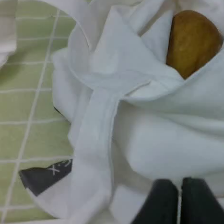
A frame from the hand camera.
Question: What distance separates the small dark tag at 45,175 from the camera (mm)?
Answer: I'd say 279 mm.

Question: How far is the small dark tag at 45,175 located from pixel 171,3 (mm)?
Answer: Approximately 164 mm.

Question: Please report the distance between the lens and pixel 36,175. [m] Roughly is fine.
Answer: Roughly 0.28 m.

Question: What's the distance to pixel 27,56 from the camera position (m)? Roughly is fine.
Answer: Looks like 0.41 m.

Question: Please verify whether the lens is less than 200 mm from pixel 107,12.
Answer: no

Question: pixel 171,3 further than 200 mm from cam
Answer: yes

